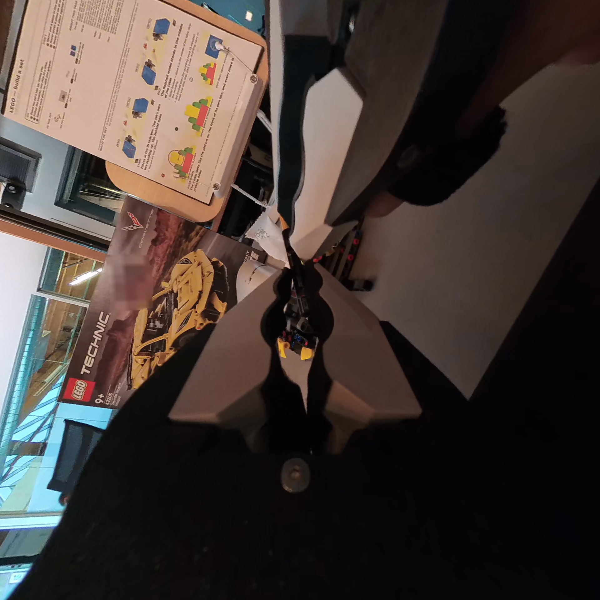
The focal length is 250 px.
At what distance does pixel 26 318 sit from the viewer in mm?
3205

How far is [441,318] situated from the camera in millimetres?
144

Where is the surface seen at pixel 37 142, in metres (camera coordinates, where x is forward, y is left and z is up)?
(2.850, 2.973, 1.778)

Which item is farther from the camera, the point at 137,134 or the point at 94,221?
the point at 94,221

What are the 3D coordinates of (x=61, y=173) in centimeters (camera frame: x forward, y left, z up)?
(301.2, 285.9, 150.9)

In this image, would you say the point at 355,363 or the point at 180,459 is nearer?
the point at 180,459

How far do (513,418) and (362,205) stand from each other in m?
0.09

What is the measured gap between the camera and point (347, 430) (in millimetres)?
70

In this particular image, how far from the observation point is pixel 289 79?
86 millimetres

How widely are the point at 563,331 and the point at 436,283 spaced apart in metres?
0.07

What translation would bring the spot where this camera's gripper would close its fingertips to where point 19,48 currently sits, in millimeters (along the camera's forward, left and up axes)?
(316, 523, 453)

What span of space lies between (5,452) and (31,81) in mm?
5731

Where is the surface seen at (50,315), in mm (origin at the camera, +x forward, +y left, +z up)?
(3488, 3462, -214)

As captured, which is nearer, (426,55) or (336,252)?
(426,55)

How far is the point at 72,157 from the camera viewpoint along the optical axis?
10.167ft

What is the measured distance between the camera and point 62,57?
1.525 feet

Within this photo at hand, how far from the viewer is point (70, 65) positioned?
46.5 cm

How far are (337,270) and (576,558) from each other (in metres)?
0.20

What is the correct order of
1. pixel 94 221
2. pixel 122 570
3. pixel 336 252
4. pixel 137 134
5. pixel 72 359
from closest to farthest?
1. pixel 122 570
2. pixel 336 252
3. pixel 72 359
4. pixel 137 134
5. pixel 94 221

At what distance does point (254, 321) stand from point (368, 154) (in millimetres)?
66

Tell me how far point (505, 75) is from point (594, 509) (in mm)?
109

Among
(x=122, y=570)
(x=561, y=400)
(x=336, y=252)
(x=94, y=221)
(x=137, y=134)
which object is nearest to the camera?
(x=122, y=570)

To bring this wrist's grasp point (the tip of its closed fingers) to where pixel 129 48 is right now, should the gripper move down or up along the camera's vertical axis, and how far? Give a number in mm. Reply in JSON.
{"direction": "up", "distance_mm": 434}

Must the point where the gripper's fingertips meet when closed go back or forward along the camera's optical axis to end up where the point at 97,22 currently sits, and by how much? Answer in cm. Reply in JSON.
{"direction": "forward", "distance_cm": 29.7}

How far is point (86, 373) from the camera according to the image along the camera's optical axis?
1.475 ft

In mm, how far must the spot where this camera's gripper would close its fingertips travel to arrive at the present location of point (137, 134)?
529

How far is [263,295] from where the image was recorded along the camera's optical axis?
11.1 cm
